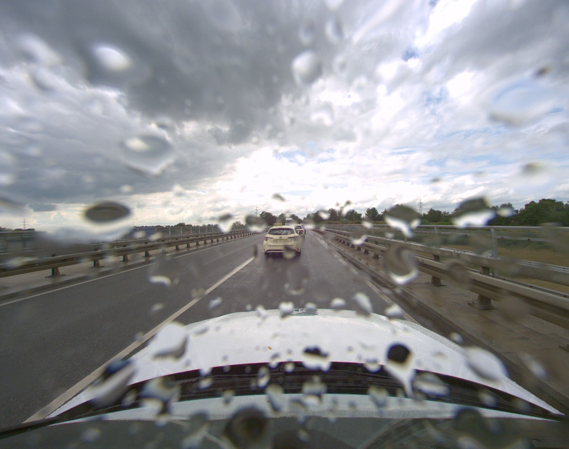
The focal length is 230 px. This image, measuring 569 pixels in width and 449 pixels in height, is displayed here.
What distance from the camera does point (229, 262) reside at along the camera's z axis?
946 cm

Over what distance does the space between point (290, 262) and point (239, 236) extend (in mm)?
18457

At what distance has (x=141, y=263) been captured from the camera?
9367mm

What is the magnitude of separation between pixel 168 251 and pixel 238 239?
10.5m

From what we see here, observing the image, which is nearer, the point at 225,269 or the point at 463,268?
the point at 463,268

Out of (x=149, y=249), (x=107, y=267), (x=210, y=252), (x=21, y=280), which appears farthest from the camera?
(x=210, y=252)

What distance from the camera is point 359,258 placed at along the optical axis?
9.19 metres

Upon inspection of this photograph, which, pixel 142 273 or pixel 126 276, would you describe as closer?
pixel 126 276

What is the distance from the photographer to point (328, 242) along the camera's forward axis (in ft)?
58.6

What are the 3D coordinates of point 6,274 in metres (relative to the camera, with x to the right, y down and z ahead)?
(-6.46, 1.15, 5.73)

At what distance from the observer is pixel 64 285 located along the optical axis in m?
6.42

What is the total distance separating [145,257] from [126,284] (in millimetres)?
5165

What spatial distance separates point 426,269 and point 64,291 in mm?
8226

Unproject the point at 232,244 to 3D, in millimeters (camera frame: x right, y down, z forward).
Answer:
(-3963, 1495, 17926)

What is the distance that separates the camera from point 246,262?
30.2 ft

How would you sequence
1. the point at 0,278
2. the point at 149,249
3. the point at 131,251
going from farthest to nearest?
1. the point at 149,249
2. the point at 131,251
3. the point at 0,278

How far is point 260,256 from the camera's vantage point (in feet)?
36.0

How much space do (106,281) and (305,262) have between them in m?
6.19

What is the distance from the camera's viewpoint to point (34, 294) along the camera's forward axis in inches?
220

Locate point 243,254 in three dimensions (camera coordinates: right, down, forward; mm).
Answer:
(-2081, 1517, 11967)

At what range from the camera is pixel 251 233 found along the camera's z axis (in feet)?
111

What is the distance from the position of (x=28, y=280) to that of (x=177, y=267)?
3.64m
